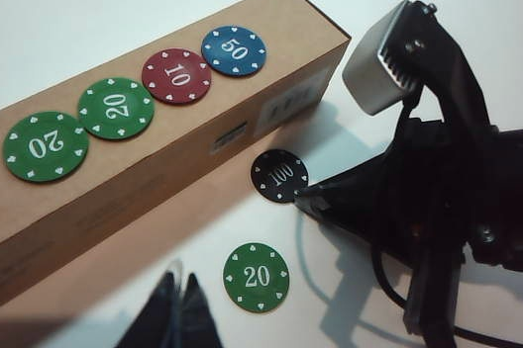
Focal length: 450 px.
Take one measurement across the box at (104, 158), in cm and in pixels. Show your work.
Actual size ≈ 8.9 cm
Edges: (57, 85), (141, 214)
Apparent size = √((141 − 57)² + (214 − 85)²) = 154 px
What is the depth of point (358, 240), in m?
0.283
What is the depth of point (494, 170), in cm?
19.8
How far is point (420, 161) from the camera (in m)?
0.228
